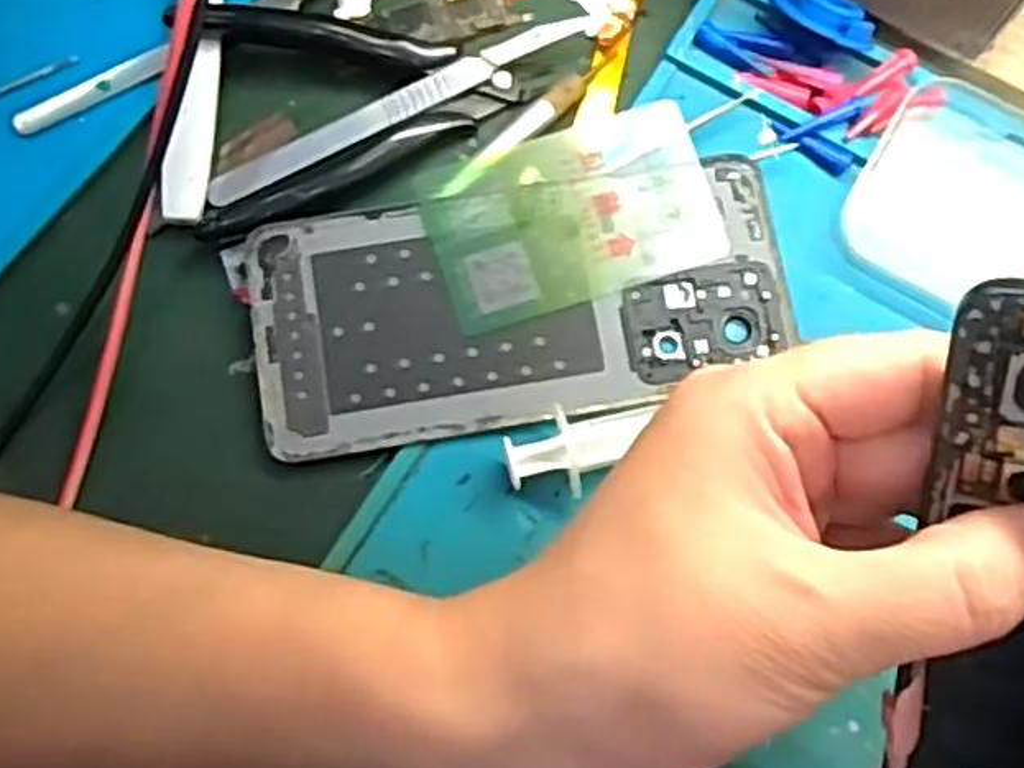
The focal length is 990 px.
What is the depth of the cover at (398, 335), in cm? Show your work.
Edge pixels: (251, 352), (780, 262)
Physical size across the line of sight ≈ 16.1 cm
Size in pixels = √((780 − 251)² + (352 − 262)²) = 537 px
Distance = focal length × physical size ÷ size in pixels = 990 × 16.1 ÷ 537 = 29.7 cm
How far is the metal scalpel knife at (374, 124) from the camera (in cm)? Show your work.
Edge pixels: (206, 201), (582, 17)
Physical size across the line of sight ≈ 13.6 cm
Size in pixels = √((582 − 206)² + (201 − 17)²) = 419 px
Distance = focal length × physical size ÷ size in pixels = 990 × 13.6 ÷ 419 = 32.1 cm
